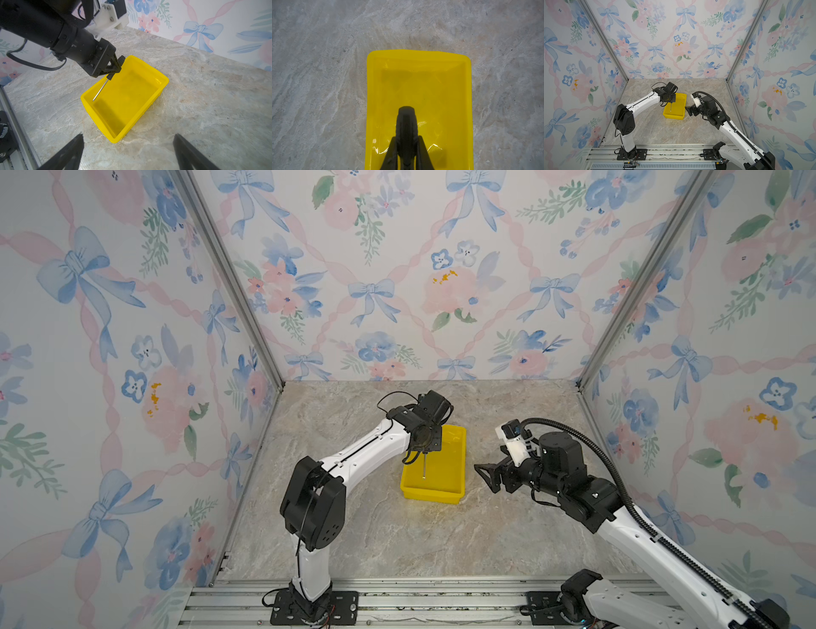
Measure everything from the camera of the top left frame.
I need to center on the bright yellow rectangular plastic bin at column 133, row 122. Shift left or right? Answer: Right
How far does the hand need to go straight ahead to be even with the bright yellow rectangular plastic bin at column 133, row 122? A rough figure will do. Answer: Approximately 5 inches
